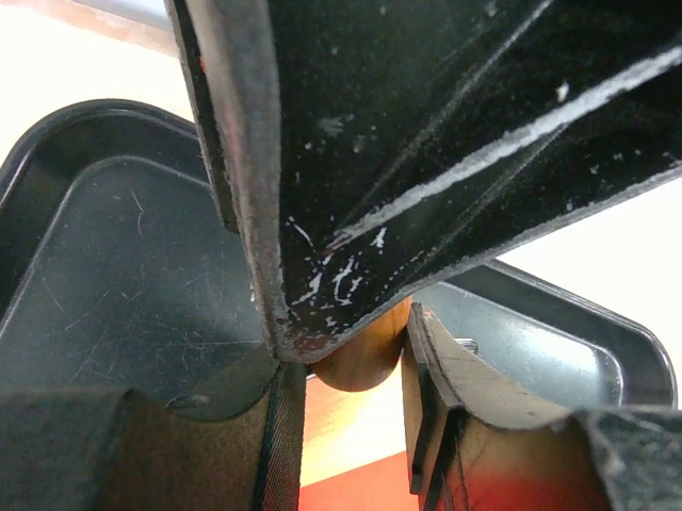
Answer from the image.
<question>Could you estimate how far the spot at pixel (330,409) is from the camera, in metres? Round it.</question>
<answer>0.21</answer>
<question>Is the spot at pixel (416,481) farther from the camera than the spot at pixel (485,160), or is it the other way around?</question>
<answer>spot at pixel (416,481)</answer>
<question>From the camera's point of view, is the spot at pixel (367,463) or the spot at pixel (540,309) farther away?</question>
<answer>spot at pixel (540,309)</answer>
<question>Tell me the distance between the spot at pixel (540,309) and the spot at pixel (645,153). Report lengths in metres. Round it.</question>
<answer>0.21</answer>
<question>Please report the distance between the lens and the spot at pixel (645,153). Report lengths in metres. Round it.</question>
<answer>0.06</answer>
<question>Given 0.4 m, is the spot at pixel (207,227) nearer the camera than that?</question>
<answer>Yes</answer>
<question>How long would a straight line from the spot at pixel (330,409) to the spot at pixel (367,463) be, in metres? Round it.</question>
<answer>0.03</answer>
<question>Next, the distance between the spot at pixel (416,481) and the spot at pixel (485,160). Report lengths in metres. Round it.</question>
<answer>0.09</answer>
